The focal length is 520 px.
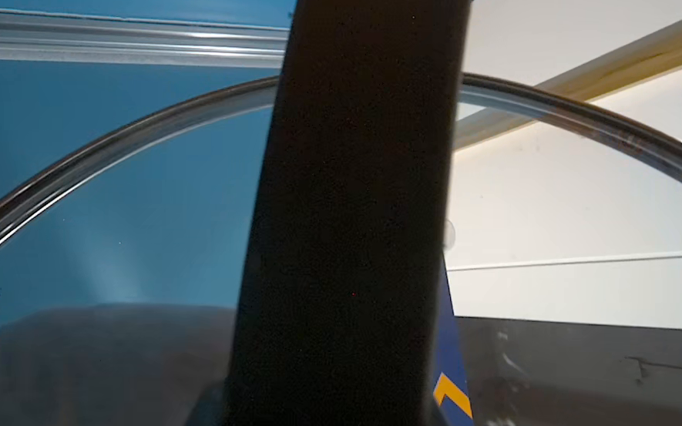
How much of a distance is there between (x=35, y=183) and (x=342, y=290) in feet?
0.491

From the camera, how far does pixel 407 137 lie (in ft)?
0.257

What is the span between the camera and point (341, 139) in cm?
8.0

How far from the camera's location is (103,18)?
2.097 feet

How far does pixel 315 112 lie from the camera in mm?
81

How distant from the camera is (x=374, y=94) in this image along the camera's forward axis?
0.080 metres

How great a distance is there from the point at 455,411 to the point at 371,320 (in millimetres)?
1030

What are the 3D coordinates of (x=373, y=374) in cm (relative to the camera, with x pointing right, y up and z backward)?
(0.4, -2.0, -7.8)

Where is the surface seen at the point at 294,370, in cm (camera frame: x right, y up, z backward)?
(-0.7, -2.0, -7.9)

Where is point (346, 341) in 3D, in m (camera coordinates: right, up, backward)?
(0.000, -0.016, -0.078)

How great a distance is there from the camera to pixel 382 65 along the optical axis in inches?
3.17

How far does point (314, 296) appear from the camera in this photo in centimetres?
7.9

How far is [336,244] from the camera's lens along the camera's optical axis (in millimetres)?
78

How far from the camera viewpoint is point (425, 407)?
0.259ft

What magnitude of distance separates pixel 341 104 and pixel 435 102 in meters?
0.015

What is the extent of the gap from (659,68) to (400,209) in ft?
6.095
